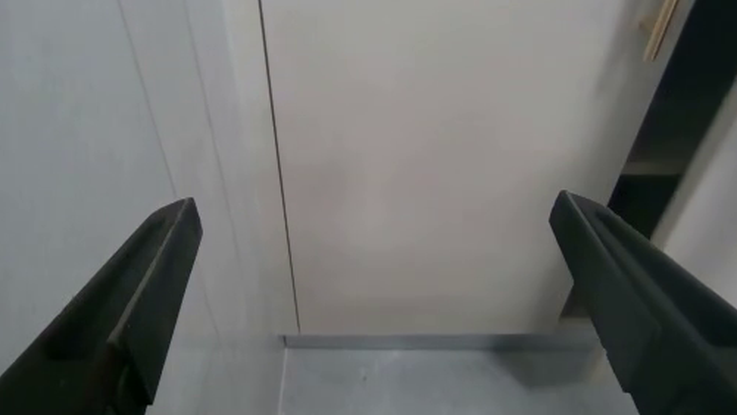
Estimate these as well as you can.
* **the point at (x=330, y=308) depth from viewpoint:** 0.688 m
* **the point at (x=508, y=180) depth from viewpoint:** 0.566 m
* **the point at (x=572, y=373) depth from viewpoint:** 0.815 m
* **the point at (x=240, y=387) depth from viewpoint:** 0.456 m
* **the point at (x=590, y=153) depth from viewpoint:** 0.552 m
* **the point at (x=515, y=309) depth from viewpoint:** 0.711 m
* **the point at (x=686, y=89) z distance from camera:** 0.517 m
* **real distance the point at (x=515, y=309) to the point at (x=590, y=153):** 0.266 m
